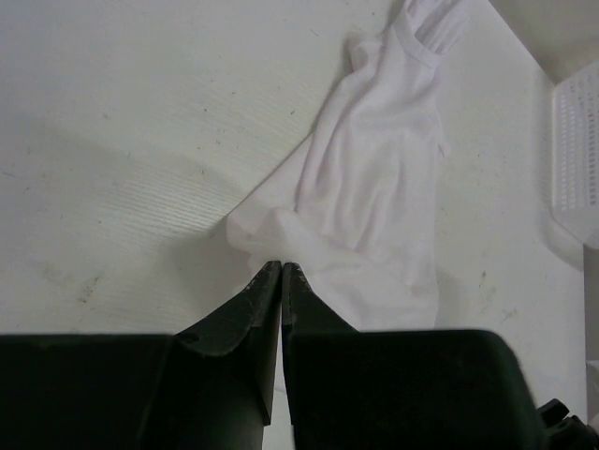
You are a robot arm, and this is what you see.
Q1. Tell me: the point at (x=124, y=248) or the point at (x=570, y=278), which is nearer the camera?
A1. the point at (x=124, y=248)

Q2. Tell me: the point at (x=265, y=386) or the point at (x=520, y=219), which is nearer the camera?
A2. the point at (x=265, y=386)

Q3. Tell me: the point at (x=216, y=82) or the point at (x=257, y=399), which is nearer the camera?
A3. the point at (x=257, y=399)

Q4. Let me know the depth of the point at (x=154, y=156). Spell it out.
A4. twenty-four centimetres

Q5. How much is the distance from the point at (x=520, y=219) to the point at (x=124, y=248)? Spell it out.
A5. fifty-five centimetres

